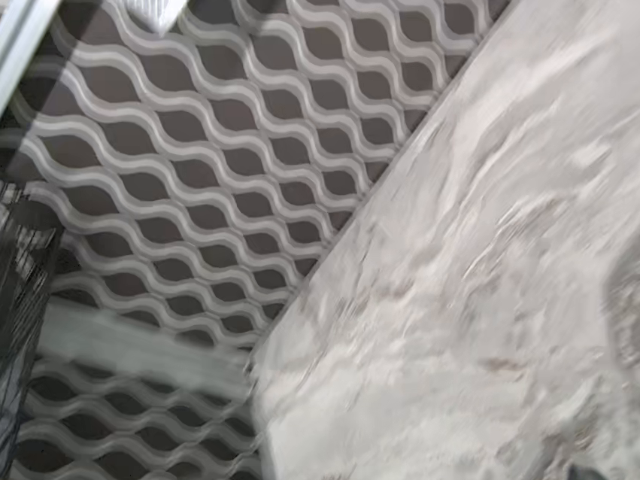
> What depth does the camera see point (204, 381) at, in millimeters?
About 747 mm from the camera.
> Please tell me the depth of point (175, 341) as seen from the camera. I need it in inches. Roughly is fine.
It's 29 in away.
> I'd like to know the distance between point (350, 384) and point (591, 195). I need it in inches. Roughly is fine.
About 12 in.
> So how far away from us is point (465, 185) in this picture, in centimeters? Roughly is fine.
Depth: 52 cm.
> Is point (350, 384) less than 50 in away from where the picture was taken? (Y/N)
Y
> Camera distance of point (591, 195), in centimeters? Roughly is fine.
Approximately 39 cm.
